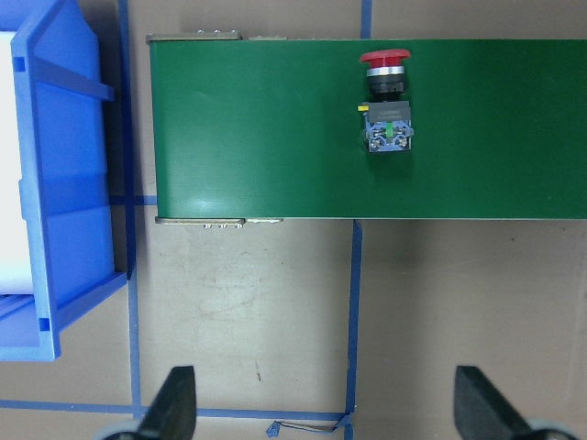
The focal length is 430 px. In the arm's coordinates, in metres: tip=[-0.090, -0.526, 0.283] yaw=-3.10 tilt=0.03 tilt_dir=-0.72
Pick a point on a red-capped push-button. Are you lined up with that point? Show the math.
Red-capped push-button: pixel (380, 59)
Going straight down, the gripper lands at: (315, 250)
Offset right in the picture ≈ 0.053 m
Offset up in the picture ≈ 0.169 m
Picture right, in the arm's axes = (cos(yaw), sin(yaw)) = (cos(-3.10), sin(-3.10)) = (-0.999, -0.042)
Picture up, in the arm's axes = (-sin(yaw), cos(yaw)) = (0.042, -0.999)
Move = offset right × picture right + offset up × picture up = 0.053 × (-0.999, -0.042) + 0.169 × (0.042, -0.999) = (-0.046, -0.171) m
New position = tip + move = (-0.090, -0.526) + (-0.046, -0.171) = (-0.136, -0.697) m
Length of the move = √((-0.046)² + (-0.171)²) = 0.177 m
Lined up (within 0.02 m)? 0.177 ≥ 0.02, so no
